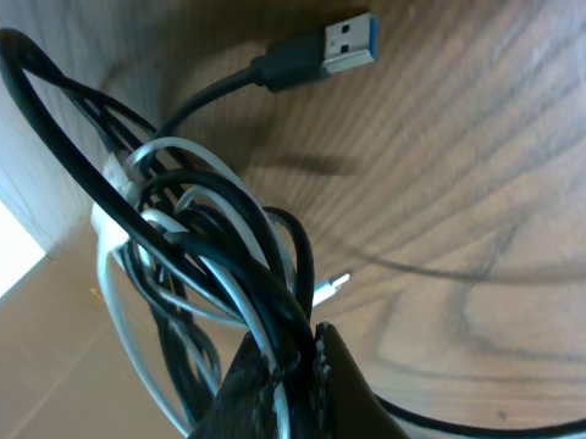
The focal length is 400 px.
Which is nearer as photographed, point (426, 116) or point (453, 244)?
point (426, 116)

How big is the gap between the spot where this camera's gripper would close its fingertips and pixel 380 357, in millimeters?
196

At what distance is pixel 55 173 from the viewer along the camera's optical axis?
0.353m

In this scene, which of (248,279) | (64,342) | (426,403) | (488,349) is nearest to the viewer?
(248,279)

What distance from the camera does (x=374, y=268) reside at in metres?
0.189

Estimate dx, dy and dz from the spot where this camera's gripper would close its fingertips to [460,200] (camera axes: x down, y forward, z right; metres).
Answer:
(-0.041, 0.034, 0.057)

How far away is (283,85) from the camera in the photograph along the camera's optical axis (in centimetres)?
12.1

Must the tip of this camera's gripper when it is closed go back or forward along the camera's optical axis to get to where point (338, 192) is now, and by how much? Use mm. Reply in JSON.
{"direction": "forward", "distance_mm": 63}

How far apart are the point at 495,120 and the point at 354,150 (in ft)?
0.151

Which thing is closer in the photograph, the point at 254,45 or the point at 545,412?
the point at 254,45

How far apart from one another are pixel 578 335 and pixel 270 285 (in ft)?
0.419

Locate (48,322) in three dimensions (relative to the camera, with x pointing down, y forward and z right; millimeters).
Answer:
(222, 832, -527)

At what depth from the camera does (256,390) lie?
0.068m

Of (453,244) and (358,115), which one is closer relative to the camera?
(358,115)

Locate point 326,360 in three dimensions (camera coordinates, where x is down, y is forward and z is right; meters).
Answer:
(0.027, 0.075, 0.006)

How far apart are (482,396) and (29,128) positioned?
36.3 cm

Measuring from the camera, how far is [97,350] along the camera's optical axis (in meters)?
0.835

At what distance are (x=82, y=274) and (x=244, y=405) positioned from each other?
2.871 ft

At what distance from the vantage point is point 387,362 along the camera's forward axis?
27.0 cm

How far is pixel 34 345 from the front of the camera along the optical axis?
0.807 meters

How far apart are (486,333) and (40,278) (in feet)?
3.100

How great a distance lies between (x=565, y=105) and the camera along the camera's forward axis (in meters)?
0.091

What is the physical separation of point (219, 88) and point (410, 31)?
2.69 inches

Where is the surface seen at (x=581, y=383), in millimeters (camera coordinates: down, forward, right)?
(70, 171, 123)

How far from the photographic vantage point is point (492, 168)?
11.4 centimetres

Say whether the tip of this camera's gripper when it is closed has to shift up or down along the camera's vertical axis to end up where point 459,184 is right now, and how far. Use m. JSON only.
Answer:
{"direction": "up", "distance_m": 0.045}

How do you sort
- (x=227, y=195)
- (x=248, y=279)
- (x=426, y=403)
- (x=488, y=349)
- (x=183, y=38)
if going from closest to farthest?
(x=248, y=279) < (x=227, y=195) < (x=183, y=38) < (x=488, y=349) < (x=426, y=403)
